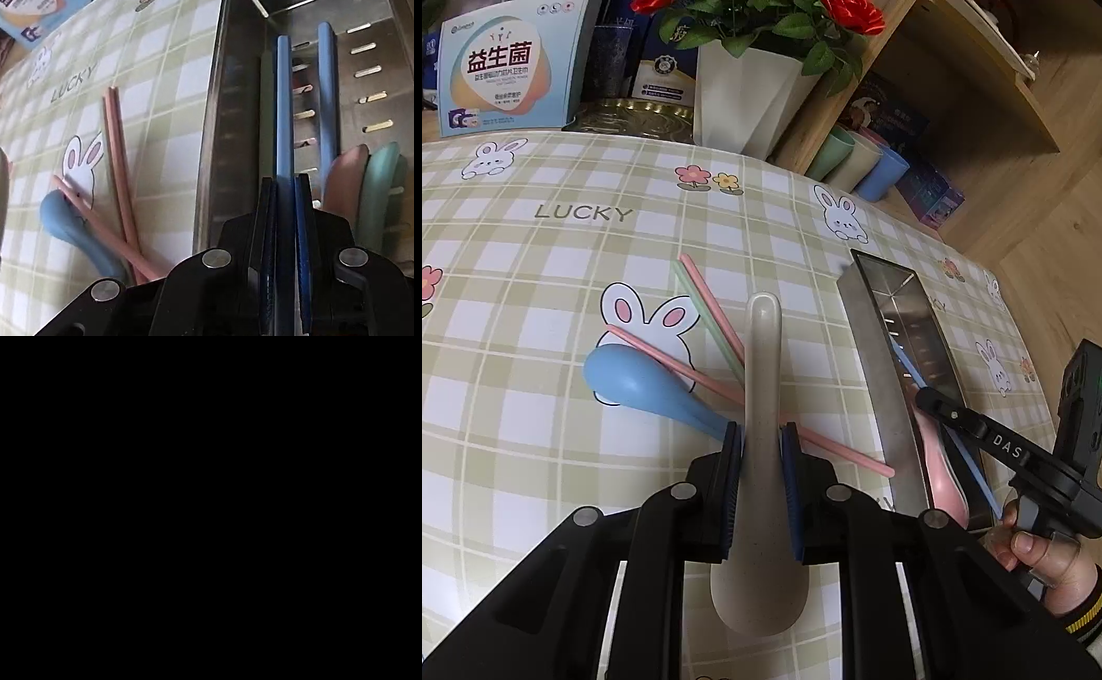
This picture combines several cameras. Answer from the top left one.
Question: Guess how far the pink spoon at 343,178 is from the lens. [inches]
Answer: The depth is 5.1 in.

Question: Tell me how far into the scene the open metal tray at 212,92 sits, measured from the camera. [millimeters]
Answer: 160 mm from the camera.

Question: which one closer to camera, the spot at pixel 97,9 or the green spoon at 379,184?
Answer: the green spoon at 379,184

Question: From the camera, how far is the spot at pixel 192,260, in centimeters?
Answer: That's 8.5 cm.

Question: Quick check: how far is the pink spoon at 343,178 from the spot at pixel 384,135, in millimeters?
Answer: It's about 33 mm.

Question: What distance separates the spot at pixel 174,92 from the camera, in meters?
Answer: That's 0.246 m.

